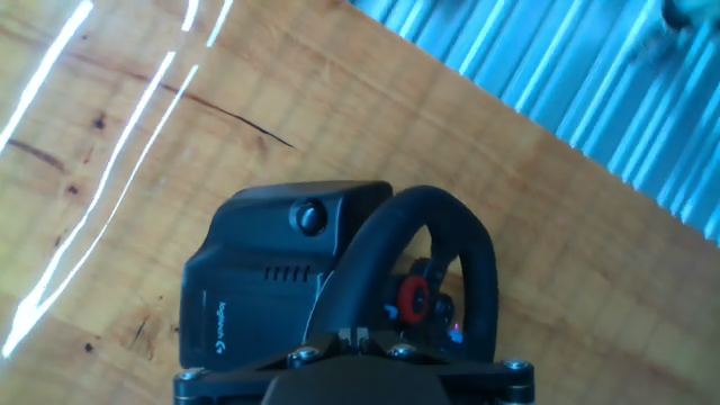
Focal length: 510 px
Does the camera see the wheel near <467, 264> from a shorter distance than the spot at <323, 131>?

yes

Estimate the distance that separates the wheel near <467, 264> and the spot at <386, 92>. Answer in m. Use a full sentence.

Measured in 3D, the distance from the wheel near <467, 264> to the spot at <386, 92> is 0.230 meters.

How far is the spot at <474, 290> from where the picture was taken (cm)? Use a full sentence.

Looking through the camera, the spot at <474, 290> is about 44.5 centimeters away.

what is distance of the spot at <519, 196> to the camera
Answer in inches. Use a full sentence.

From where the picture was taken, the spot at <519, 196> is about 22.9 inches away.

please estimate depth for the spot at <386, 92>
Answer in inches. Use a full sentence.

The estimated depth of the spot at <386, 92> from the camera is 22.4 inches.

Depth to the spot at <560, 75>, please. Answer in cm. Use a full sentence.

The z-distance from the camera to the spot at <560, 75> is 58.9 centimeters.

